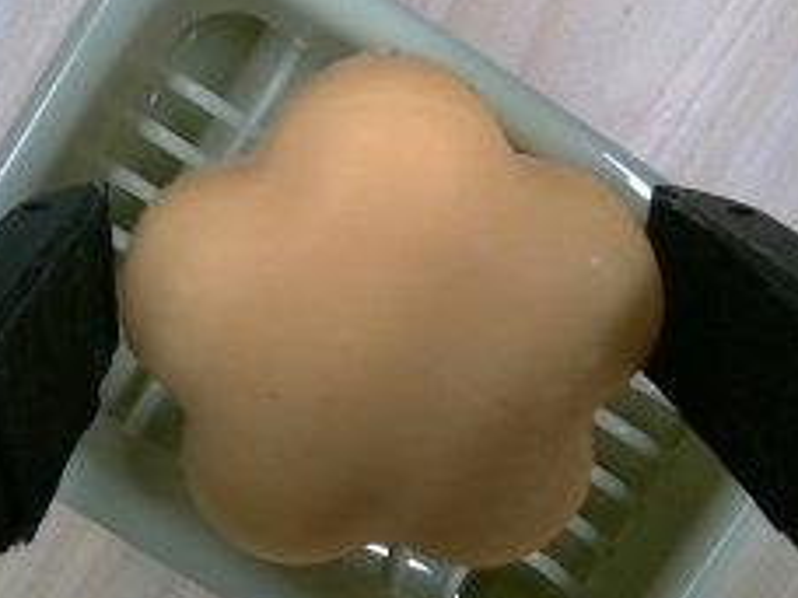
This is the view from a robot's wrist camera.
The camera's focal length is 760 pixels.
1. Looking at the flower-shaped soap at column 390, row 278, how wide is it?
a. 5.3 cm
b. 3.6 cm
a
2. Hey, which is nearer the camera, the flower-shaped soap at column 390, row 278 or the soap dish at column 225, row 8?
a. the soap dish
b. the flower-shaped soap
b
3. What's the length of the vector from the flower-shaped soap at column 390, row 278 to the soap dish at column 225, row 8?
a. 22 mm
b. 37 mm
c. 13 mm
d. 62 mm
d
